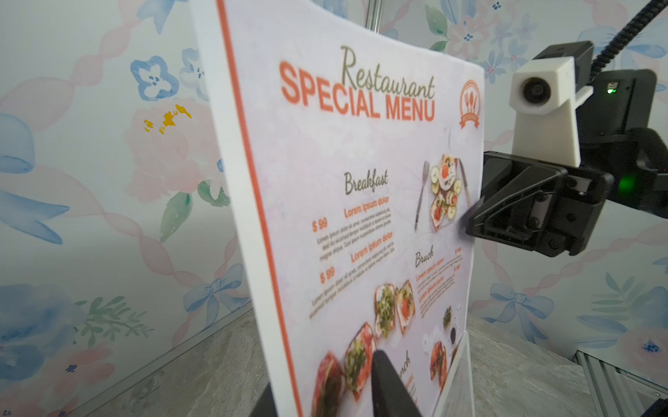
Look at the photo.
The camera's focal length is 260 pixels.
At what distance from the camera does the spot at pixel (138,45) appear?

Around 36.5 centimeters

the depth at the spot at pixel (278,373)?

Around 6.3 centimeters

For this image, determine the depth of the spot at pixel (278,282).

Around 6.3 centimeters

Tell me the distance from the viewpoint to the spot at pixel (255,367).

Around 49.9 centimeters

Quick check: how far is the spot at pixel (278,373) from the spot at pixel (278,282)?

Around 2.1 centimeters

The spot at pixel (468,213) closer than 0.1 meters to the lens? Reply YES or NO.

NO

